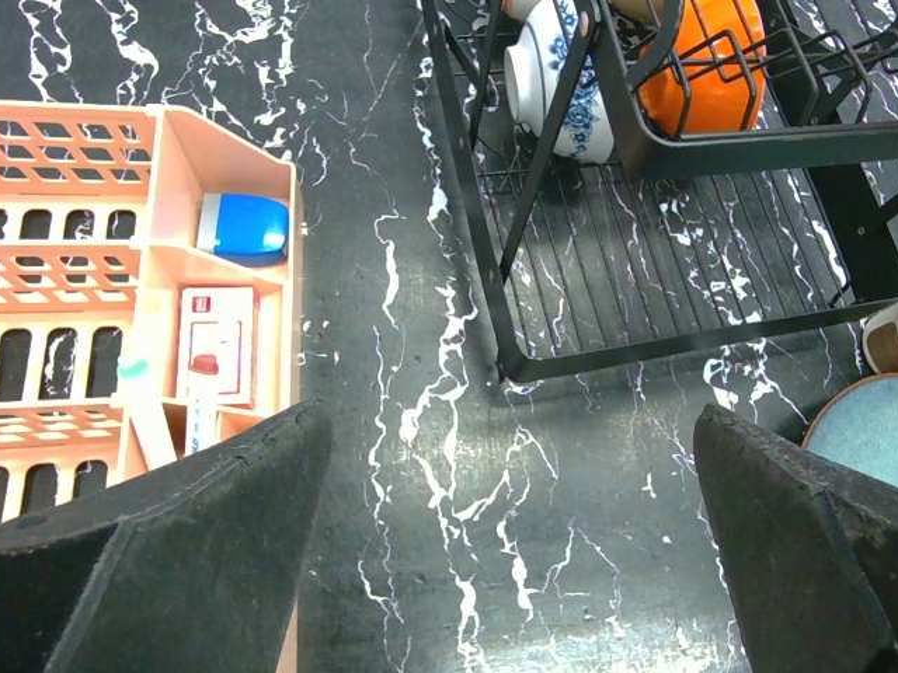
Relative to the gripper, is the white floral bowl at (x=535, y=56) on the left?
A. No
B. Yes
A

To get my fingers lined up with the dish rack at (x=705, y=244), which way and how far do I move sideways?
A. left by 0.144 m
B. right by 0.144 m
B

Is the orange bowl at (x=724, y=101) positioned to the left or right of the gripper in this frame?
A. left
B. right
B

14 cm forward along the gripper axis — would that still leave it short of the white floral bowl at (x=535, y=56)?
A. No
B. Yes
B

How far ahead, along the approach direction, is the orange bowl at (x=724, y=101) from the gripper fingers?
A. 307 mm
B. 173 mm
A

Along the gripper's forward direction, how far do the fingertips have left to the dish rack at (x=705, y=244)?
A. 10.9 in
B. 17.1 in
A

